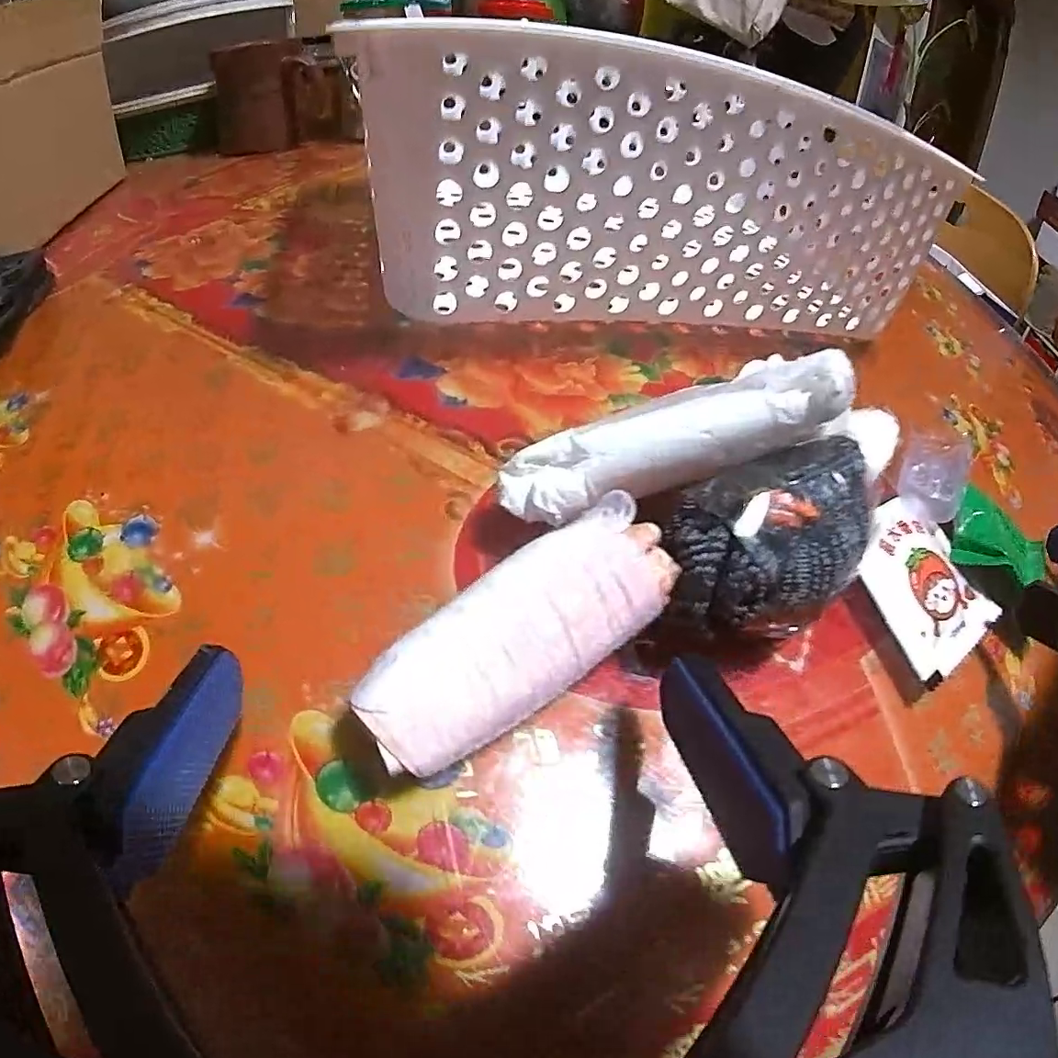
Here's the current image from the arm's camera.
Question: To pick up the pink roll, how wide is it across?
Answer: 0.029 m

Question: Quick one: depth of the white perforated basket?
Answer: 0.162 m

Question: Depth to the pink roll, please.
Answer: 0.112 m

